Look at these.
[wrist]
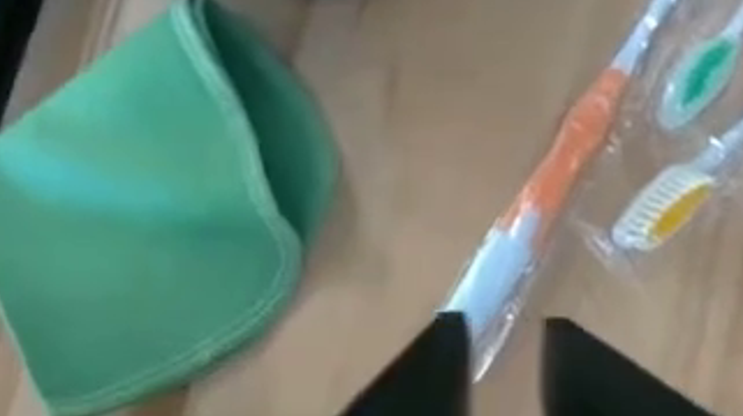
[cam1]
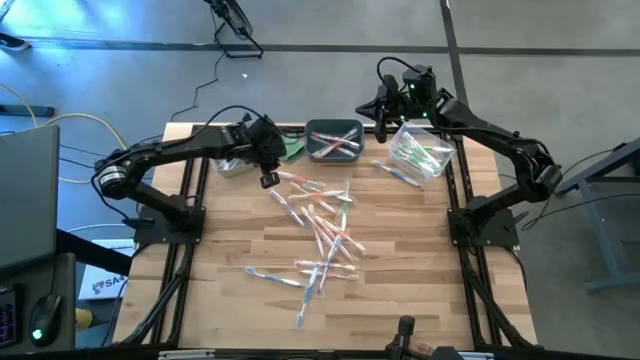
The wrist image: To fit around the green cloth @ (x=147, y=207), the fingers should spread 11.6 centimeters.
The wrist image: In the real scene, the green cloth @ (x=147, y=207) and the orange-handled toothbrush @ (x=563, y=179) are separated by 12.6 centimeters, point to point.
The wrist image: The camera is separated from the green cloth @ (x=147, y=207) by 22.6 centimeters.
